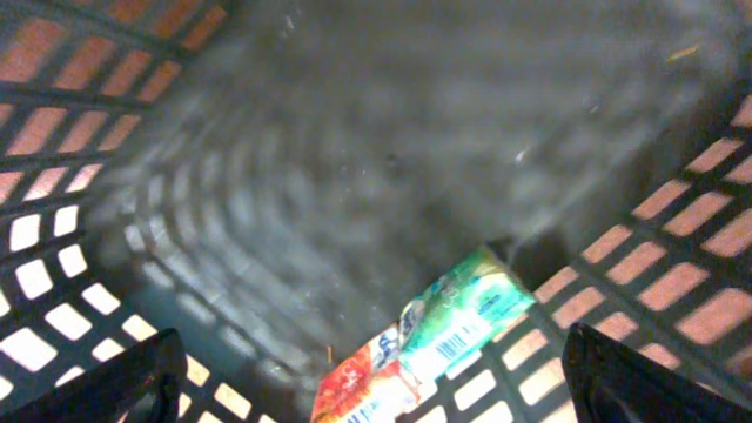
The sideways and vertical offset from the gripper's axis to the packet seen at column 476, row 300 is 52mm to the right and 56mm down.
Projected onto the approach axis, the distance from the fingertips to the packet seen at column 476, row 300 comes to 87mm.
